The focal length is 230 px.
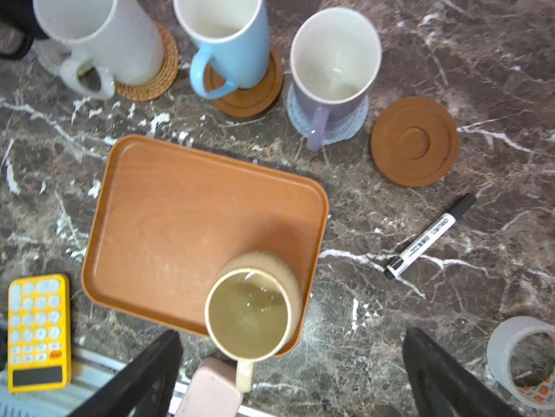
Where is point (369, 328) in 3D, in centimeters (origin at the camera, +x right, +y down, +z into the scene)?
(12.3, 14.8, 30.2)

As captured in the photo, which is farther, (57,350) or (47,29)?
(57,350)

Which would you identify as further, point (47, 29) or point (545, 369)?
point (545, 369)

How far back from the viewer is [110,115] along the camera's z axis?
350mm

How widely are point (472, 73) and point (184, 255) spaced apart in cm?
44.9

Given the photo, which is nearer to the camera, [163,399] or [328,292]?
[163,399]

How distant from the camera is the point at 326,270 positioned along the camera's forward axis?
1.018ft

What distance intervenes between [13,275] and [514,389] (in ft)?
2.226

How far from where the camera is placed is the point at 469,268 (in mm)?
291

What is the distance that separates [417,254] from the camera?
28.4 cm

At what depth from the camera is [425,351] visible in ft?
0.253

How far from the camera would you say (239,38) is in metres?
0.222

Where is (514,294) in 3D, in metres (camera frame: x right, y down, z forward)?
(0.305, 0.103, 0.283)

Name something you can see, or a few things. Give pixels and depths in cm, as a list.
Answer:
- bare wooden coaster (414, 141): 29.5 cm
- tray (175, 216): 33.2 cm

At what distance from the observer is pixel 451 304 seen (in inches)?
11.49

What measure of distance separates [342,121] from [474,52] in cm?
20.3

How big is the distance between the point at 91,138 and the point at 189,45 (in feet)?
0.617

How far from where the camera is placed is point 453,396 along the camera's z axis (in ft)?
0.211
